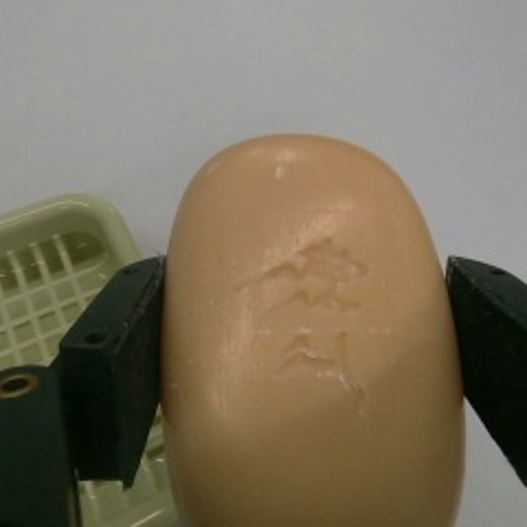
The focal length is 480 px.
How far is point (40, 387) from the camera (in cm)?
6.5
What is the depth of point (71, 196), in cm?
18.0
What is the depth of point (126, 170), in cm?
22.9
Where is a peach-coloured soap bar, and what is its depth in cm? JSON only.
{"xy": [312, 402], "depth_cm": 7.4}
